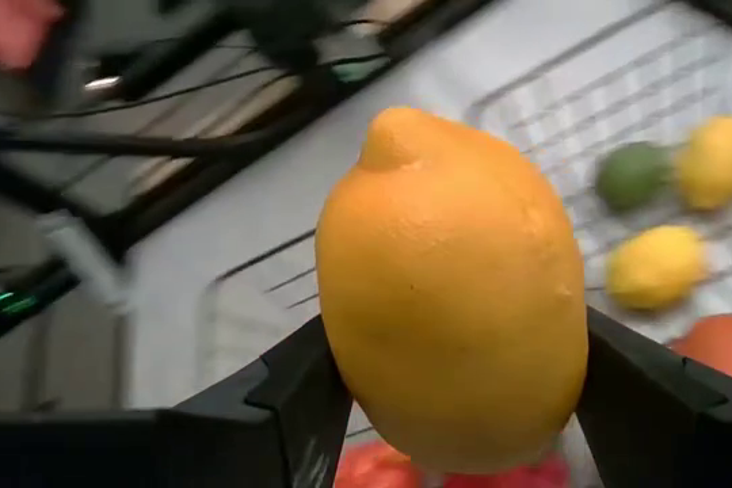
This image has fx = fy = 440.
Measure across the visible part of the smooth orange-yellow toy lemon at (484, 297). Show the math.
Real span ≈ 4.7 cm
Endpoints: (319, 297), (583, 297)
Apparent span = 583 - 319 = 264 px
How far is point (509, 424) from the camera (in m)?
0.077
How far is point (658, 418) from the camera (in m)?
0.067
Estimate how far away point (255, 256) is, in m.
0.519
